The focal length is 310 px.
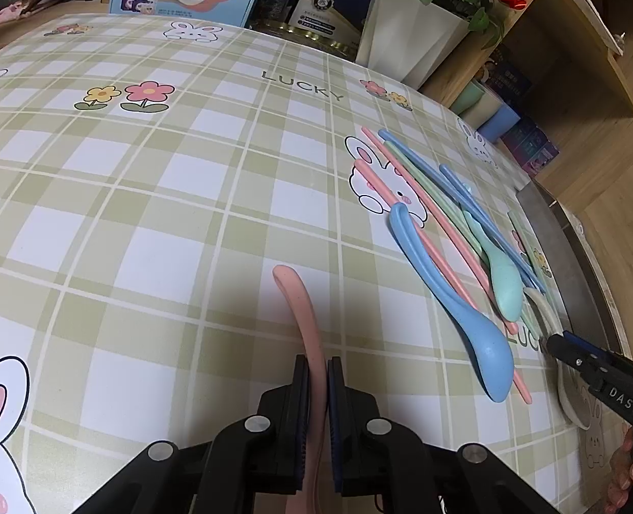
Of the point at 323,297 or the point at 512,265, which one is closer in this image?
the point at 323,297

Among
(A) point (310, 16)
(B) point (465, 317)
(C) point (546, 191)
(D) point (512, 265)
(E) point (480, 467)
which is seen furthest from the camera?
(A) point (310, 16)

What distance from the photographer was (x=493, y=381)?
0.16 metres

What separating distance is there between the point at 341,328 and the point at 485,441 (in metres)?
0.11

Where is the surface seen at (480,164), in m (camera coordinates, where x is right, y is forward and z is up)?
(0.236, 0.398, 0.138)

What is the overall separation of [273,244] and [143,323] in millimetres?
76

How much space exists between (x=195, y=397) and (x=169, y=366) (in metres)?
0.02

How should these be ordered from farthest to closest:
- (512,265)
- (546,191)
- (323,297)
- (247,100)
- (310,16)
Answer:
1. (310,16)
2. (546,191)
3. (247,100)
4. (512,265)
5. (323,297)

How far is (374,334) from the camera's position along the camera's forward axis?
0.502 ft

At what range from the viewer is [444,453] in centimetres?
6.6

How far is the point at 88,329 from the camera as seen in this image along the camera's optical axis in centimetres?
9.8

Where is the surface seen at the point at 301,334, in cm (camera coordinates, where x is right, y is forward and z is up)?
(-0.7, 13.5, -3.4)

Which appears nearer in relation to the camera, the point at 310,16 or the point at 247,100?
the point at 247,100

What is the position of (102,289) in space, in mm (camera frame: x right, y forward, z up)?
(-91, 110, -12)

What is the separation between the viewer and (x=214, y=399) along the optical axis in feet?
0.35

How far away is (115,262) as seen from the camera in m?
0.12

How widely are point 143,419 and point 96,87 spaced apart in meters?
0.25

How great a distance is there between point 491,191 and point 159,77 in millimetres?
388

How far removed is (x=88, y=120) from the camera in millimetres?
158

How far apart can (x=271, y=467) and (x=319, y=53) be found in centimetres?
49.1

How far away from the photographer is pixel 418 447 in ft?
0.21

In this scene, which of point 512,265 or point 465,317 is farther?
point 512,265

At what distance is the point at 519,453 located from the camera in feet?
0.47
